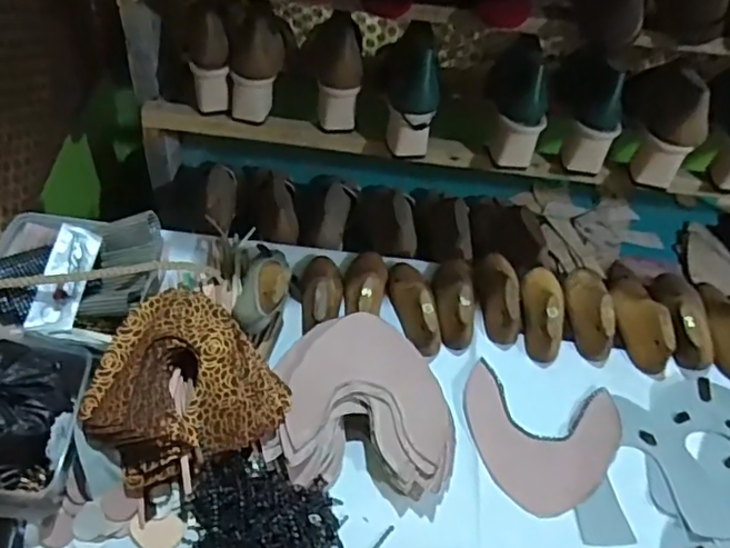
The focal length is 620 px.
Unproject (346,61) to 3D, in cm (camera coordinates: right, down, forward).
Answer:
(-2.7, -26.4, 79.1)

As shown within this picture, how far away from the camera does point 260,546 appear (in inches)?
22.12

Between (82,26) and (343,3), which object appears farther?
(82,26)

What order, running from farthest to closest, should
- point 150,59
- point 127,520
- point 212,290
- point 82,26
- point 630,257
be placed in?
1. point 630,257
2. point 82,26
3. point 150,59
4. point 212,290
5. point 127,520

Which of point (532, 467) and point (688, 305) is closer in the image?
point (532, 467)

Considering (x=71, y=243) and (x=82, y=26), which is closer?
(x=71, y=243)

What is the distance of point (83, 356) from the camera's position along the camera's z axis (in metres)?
0.618

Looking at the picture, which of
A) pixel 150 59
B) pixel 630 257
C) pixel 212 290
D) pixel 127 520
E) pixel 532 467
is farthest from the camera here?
pixel 630 257

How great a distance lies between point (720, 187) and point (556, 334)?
304mm

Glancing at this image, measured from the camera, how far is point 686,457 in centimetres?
71.9

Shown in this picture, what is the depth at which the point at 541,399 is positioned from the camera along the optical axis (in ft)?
2.468

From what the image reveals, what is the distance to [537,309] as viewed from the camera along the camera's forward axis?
0.784 metres

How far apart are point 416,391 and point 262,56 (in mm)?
453

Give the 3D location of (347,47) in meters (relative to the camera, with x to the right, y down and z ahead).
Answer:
(-0.026, -0.281, 0.789)

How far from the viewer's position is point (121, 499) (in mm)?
578

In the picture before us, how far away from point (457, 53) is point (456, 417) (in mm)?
676

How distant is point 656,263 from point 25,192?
1.003 m

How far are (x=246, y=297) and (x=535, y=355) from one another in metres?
0.354

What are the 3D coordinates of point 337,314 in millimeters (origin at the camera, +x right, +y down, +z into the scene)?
(-37, 51, 782)

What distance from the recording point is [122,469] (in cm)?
58.3

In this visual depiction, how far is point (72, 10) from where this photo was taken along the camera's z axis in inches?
37.52

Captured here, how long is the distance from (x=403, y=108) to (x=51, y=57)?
0.537m

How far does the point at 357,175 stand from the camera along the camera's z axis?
114.5cm
